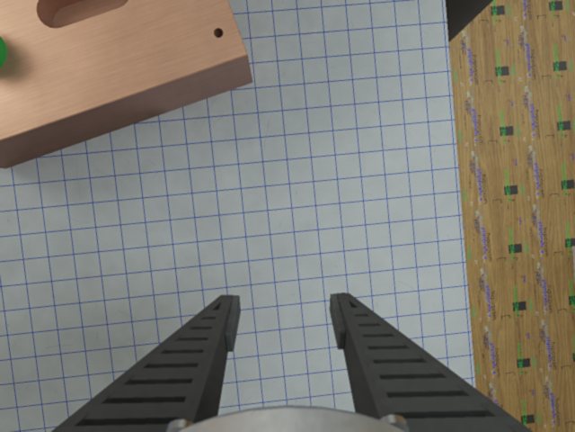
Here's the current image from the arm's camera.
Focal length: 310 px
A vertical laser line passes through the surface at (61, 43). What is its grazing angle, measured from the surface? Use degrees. 90°
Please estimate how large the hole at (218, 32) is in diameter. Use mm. 6 mm
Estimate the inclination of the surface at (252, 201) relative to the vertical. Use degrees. 90°
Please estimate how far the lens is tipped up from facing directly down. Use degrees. 3°
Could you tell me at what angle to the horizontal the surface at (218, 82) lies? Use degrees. 90°
